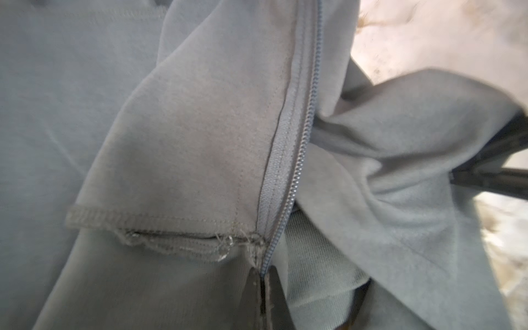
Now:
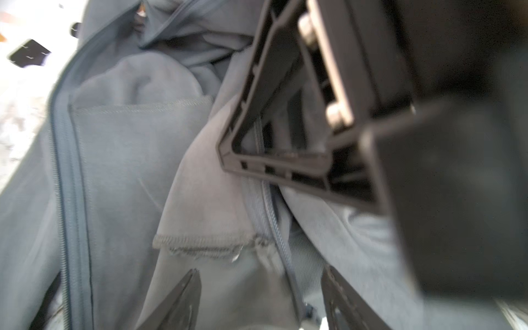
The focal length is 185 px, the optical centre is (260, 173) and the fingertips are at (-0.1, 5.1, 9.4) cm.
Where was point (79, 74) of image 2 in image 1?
out of view
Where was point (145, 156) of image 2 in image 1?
[58, 94]
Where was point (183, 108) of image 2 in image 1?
[122, 22]
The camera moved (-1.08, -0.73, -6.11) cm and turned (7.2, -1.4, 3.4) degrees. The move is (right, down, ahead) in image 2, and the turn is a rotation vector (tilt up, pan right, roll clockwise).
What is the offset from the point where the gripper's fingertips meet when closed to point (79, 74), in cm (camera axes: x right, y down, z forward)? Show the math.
Match in image 1: out of view, so can't triangulate
Depth by eye ≈ 19.1 cm
Right of the camera ≈ -18.7 cm
Down from the camera ≈ -9.7 cm
Offset = (right, down, depth) - fingertips = (-18.7, -9.7, 19.1) - (-0.1, 5.1, 9.4) = (-18.6, -14.8, 9.7) cm
If I closed now, would that point be between the fingertips? no
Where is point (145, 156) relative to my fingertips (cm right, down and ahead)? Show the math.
Match in image 1: (58, 94)
Lens distortion: small
Without the rotation = (58, 94) rotated by (-7.2, 1.4, -3.4) degrees = (72, 133)
Parallax in x = 72 - 145 = -73 px
Pixels from centre = 72 - 260 = -188 px
Depth = (focal length · move right - pixels from centre · move ahead) / parallax = (185 · (-1.08) - (-188) · (-6.11)) / (-73) = (-199.8 - 1148.68) / (-73) = -1348.48 / (-73) = 18.5 cm
Right of the camera = (x - centre x) · depth / focal length = (145 - 260) · 18.5 / 185 = -11.5 cm
Down from the camera = (y - centre y) · depth / focal length = (156 - 173) · 18.5 / 185 = -1.7 cm
Offset = (right, down, depth) - fingertips = (-11.5, -1.7, 18.5) - (-0.1, 5.1, 9.4) = (-11.4, -6.8, 9.1) cm
If I closed now, would that point be between the fingertips? no
